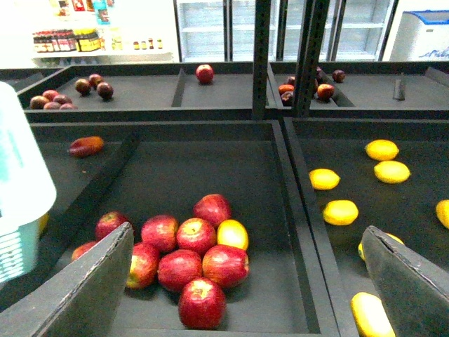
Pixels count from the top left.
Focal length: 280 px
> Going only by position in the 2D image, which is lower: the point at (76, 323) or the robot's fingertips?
The point at (76, 323).
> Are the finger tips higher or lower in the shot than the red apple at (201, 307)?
Higher.
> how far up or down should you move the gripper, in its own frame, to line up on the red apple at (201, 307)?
32.3 cm down.
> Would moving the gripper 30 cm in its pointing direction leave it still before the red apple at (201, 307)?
Nope.
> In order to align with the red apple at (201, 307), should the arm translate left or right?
left
